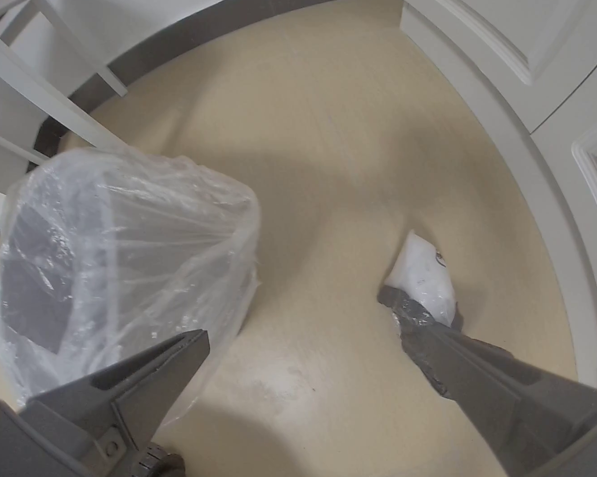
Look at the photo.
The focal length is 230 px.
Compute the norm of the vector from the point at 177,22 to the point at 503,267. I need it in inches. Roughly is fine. Looks like 34 in.
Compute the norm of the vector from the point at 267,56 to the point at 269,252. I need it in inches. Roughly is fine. Looks like 17 in.
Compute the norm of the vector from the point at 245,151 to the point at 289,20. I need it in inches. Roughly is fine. Looks like 16 in.
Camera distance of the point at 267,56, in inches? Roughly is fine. 17 in, roughly.
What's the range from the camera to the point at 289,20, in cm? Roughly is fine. It's roughly 45 cm from the lens.
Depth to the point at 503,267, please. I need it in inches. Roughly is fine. Estimated at 11 in.
